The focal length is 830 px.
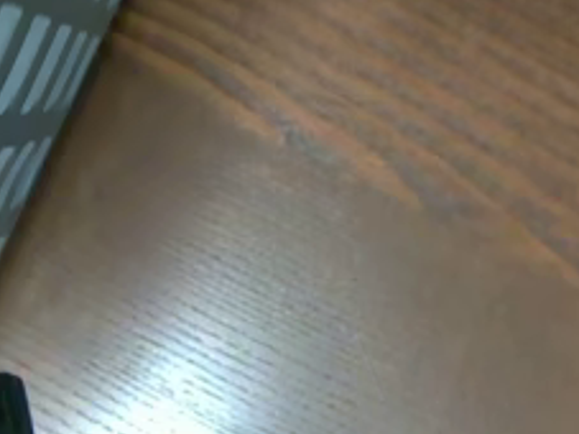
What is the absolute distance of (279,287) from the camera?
329 mm

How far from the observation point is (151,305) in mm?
334

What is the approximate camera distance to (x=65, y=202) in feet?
1.092

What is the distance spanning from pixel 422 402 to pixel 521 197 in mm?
88

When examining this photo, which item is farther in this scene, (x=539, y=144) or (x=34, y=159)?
(x=539, y=144)

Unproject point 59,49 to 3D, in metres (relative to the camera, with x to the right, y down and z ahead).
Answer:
(-0.065, -0.048, 0.241)

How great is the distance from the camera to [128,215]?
331mm

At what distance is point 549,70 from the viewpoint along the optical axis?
0.313 metres

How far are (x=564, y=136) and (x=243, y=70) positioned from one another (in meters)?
0.128

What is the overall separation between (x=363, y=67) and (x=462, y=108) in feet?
0.138

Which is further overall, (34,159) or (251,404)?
(251,404)

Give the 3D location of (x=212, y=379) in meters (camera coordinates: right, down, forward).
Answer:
(-0.029, 0.062, 0.335)

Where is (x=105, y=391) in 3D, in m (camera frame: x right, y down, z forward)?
(-0.070, 0.067, 0.339)

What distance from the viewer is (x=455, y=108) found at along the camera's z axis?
0.318m

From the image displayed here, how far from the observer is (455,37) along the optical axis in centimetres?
31.5

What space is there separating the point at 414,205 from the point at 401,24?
0.233 feet

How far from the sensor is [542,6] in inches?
12.26

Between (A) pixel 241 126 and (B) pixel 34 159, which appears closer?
(B) pixel 34 159

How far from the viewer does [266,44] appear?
12.64 inches

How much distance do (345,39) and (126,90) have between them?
0.088 m

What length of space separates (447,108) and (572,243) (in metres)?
0.072
